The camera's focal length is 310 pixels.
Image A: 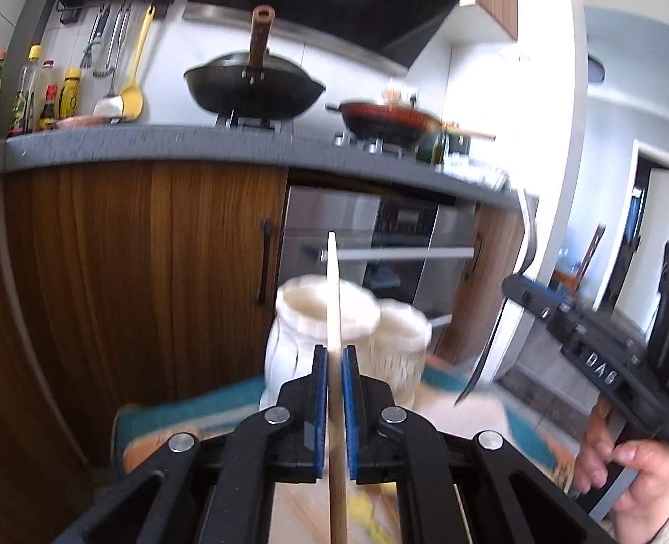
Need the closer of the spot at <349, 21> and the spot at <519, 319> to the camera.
The spot at <349, 21>.

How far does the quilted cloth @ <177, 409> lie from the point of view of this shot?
269 millimeters.

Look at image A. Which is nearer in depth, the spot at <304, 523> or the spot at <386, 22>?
The spot at <304, 523>.

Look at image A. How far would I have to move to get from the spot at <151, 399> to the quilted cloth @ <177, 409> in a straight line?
291 millimeters.

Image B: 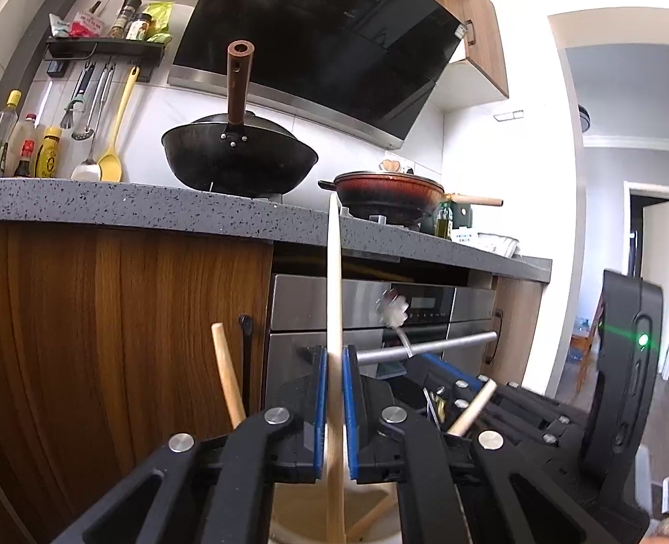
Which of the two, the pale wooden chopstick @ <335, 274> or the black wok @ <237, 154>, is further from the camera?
The black wok.

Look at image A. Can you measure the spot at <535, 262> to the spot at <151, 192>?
1259 millimeters.

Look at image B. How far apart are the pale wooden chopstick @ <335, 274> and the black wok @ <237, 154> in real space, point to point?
445 millimeters.

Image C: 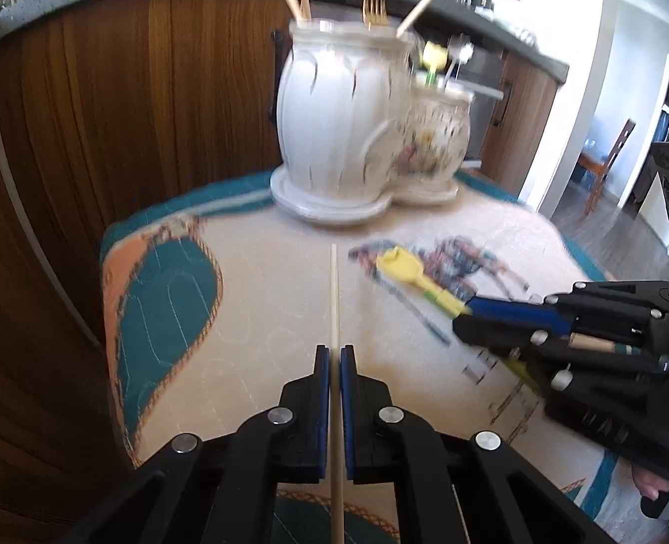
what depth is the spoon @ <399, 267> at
169 millimeters.

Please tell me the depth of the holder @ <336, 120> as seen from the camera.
167 millimeters.

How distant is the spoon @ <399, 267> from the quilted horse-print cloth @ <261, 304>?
82 millimeters.

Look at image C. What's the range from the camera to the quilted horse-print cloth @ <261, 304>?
176 millimeters.

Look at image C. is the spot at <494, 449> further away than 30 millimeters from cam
Yep.

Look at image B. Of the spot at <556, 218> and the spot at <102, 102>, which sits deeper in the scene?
The spot at <556, 218>.

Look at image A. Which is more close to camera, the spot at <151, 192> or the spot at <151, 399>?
The spot at <151, 192>.

